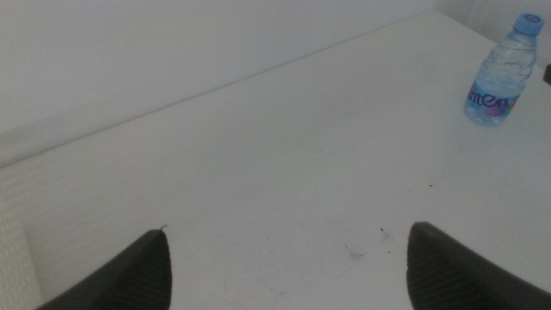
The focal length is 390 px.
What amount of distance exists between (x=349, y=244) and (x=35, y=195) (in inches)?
16.88

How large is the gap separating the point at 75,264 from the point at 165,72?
0.302 m

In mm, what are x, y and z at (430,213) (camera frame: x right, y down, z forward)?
(200, 75, 506)

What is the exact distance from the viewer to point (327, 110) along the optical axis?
0.662 m

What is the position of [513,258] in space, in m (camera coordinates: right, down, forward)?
(0.278, 0.121, 0.457)

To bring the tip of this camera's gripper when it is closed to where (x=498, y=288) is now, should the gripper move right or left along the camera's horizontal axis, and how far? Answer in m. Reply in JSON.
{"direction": "right", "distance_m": 0.041}

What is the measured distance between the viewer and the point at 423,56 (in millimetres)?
752

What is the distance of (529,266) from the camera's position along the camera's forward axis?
1.474 feet

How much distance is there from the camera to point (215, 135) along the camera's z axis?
2.039ft

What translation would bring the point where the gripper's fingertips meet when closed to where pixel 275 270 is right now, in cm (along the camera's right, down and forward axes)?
(-0.3, 10.4, 33.8)

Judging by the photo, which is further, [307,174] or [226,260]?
[307,174]

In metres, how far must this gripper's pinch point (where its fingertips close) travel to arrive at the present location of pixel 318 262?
0.361

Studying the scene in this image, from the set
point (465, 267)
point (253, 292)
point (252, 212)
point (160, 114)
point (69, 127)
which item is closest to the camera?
point (465, 267)

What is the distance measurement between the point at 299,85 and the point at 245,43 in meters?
0.124

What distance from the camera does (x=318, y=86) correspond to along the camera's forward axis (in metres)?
0.705

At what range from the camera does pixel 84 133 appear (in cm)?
60.3

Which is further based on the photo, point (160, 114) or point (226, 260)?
point (160, 114)

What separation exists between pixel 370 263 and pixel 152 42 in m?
0.421

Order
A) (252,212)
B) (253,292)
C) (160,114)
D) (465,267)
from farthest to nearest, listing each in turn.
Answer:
(160,114)
(252,212)
(253,292)
(465,267)

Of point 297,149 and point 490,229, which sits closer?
point 490,229

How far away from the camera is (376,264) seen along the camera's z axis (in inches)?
18.05

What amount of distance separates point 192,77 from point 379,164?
32.8 centimetres

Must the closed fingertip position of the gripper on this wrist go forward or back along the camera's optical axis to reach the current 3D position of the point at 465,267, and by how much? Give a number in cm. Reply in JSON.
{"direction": "back", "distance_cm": 3.1}

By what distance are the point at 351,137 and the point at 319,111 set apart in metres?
0.078

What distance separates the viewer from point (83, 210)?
52.1 cm

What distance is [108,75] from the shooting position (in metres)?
0.561

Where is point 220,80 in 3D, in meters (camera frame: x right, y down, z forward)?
(-0.094, -0.130, 0.675)
